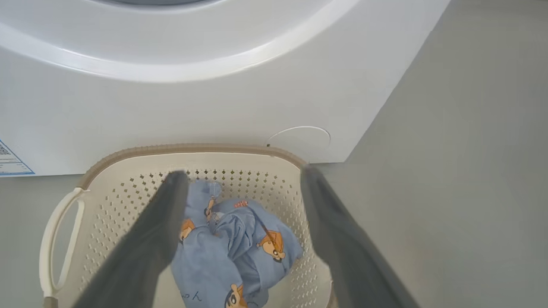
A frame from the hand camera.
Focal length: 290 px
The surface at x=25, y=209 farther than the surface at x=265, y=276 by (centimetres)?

7.9 centimetres

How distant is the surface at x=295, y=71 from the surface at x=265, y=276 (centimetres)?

23.5 centimetres

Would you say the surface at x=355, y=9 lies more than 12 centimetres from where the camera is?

yes

